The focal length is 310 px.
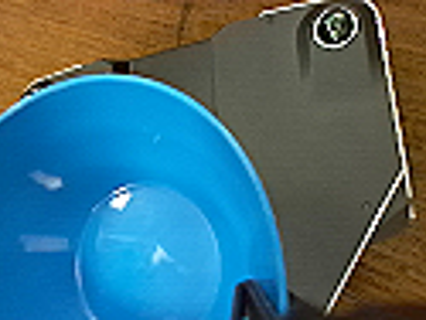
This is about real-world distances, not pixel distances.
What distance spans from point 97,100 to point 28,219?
0.078 meters

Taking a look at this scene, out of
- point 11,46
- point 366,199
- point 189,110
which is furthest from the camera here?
point 11,46

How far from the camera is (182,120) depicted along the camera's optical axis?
14.7 cm

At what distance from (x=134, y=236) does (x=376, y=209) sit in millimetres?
297

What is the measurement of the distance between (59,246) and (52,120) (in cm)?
7.4

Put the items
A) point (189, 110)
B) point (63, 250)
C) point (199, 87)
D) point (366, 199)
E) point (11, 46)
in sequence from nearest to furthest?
point (189, 110)
point (63, 250)
point (366, 199)
point (199, 87)
point (11, 46)

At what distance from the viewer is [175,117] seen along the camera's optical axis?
0.486ft

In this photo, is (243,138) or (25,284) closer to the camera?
(25,284)

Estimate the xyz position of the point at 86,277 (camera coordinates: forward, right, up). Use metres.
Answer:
(0.181, -0.074, -0.069)

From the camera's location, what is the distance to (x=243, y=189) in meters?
0.132

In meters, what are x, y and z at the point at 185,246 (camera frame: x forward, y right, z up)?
(0.175, -0.015, -0.049)

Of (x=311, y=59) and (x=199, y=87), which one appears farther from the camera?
(x=199, y=87)

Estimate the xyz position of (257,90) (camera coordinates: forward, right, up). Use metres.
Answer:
(0.438, 0.063, 0.100)

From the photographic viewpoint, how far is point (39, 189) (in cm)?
16.9

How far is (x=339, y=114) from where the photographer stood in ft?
1.295

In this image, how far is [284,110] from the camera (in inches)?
16.51

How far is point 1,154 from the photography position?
15.4 centimetres

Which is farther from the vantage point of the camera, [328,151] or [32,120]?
[328,151]

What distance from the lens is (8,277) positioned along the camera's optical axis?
0.163 meters

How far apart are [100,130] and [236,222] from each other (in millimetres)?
89

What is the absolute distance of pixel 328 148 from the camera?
39.2 centimetres

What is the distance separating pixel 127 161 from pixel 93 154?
0.019 metres

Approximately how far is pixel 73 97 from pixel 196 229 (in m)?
0.096
